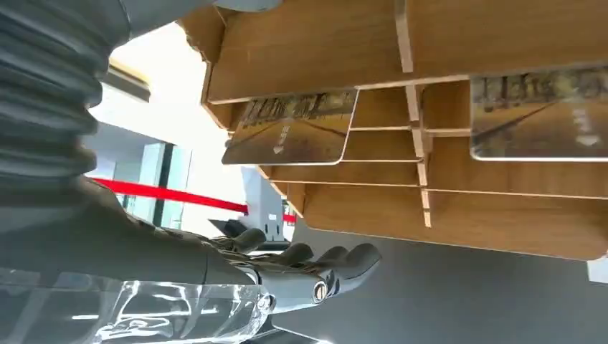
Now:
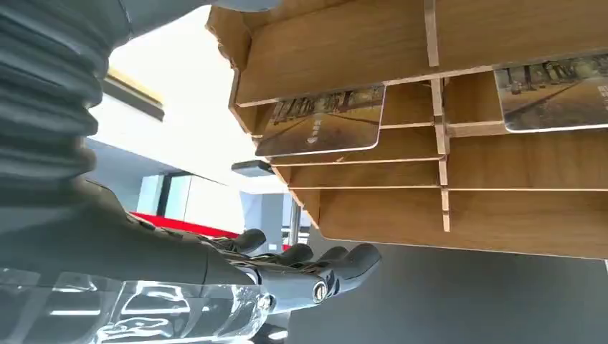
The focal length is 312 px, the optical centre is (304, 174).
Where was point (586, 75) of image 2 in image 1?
[564, 94]
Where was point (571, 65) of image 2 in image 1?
[550, 80]
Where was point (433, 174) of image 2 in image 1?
[413, 174]
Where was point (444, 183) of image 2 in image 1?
[423, 183]
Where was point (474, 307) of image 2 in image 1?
[454, 297]
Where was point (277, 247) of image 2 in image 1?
[277, 217]
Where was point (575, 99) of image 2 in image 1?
[547, 123]
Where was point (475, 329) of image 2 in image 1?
[454, 318]
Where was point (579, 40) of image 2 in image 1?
[561, 53]
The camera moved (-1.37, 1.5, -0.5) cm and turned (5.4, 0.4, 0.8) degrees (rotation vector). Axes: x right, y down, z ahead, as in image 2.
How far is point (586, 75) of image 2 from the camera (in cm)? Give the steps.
Same point in image 1: (564, 94)
Lens distortion: small
Without the rotation = (564, 94) rotated by (-5.4, -0.4, -0.8) degrees = (554, 122)
Shift in y = 122 - 75 = 47 px
Pixels from centre = 122 - 174 = -52 px
Depth = (focal length · move down - pixels from centre · move ahead) / shift = (312 · 1.5 - (-52) · (-0.5)) / 47 = (468 - 26) / 47 = 442 / 47 = 9.4 cm
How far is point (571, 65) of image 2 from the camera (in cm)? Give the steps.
Same point in image 1: (550, 80)
Lens distortion: small
Without the rotation = (550, 80) rotated by (-5.4, -0.4, -0.8) degrees = (540, 108)
Shift in y = 108 - 65 = 43 px
Pixels from centre = 108 - 174 = -66 px
Depth = (focal length · move down - pixels from centre · move ahead) / shift = (312 · 1.5 - (-66) · (-0.5)) / 43 = (468 - 33) / 43 = 435 / 43 = 10.1 cm
